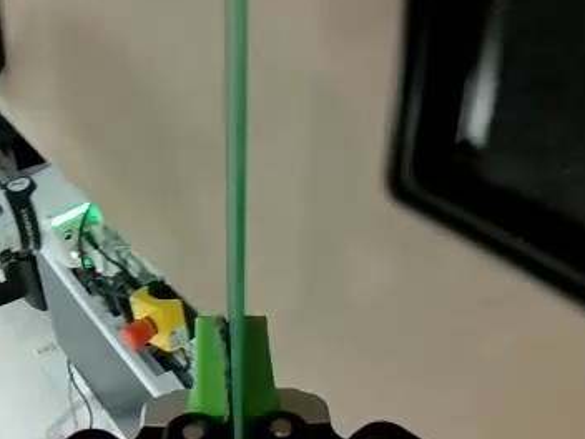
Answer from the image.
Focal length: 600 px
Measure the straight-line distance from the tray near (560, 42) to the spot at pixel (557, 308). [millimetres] The distance is about 100 mm.
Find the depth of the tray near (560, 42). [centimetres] Somewhere near 16.7 cm.
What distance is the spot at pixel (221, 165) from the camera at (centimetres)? 36.4 cm, roughly.
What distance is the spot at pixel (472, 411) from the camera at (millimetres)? Close to 266 mm.
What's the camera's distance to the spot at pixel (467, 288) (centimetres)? I'd say 24.7 cm.
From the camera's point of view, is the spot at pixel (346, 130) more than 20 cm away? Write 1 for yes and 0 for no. 1
